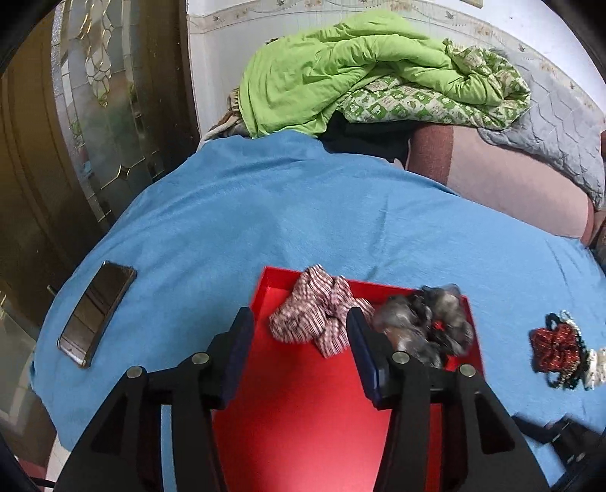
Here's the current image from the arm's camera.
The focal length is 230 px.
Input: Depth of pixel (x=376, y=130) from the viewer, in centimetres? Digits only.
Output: 51.2
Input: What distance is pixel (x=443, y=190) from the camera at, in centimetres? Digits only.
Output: 48.4
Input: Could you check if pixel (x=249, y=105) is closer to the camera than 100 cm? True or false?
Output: True
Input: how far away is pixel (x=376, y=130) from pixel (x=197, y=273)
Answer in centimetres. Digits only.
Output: 52.7
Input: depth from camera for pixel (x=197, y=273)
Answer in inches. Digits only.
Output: 10.6
